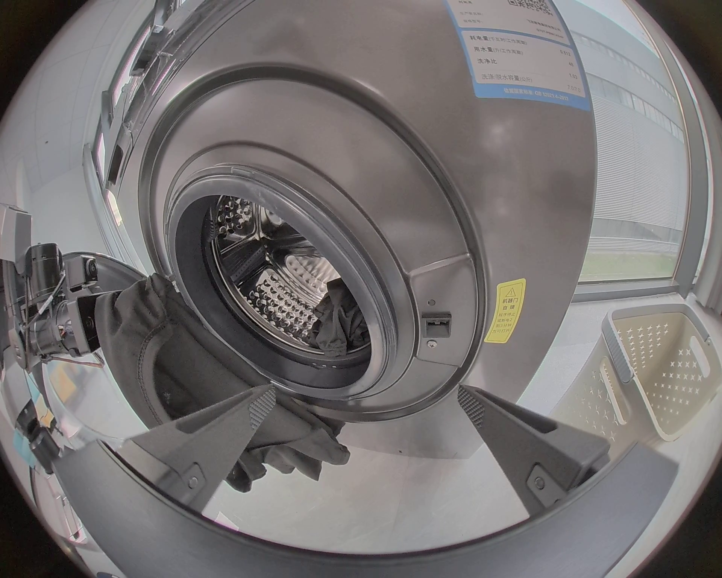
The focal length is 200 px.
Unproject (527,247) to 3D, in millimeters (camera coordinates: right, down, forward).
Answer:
(90, -22, 85)

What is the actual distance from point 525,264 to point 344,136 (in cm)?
12.0

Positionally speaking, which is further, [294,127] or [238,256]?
[238,256]

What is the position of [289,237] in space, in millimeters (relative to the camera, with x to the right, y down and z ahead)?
(-192, -137, 495)

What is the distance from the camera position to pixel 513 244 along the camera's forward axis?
87mm

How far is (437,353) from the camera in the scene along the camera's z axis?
15.5cm

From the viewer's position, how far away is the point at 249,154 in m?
0.10

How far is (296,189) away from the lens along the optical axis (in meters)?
0.11

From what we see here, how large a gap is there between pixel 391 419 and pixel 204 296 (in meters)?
0.34

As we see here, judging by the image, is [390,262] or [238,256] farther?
[238,256]

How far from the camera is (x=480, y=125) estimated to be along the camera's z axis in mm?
62

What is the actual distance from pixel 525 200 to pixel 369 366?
18.7 centimetres

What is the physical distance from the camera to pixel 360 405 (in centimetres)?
25.7

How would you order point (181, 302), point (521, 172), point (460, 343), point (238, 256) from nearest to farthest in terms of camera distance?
point (521, 172) < point (460, 343) < point (181, 302) < point (238, 256)

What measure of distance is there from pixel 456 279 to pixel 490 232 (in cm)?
3.5

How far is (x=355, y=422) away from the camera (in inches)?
11.13

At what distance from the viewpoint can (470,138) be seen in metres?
0.07

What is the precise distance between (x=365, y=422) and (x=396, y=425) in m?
0.05

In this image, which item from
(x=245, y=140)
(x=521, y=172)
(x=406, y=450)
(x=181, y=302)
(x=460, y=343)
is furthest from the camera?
(x=406, y=450)

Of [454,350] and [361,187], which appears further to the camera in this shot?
[454,350]

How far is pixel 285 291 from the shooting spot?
561 millimetres

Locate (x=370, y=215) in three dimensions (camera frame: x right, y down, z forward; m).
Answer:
(0.005, -0.042, 0.110)

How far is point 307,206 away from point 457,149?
8.9 cm
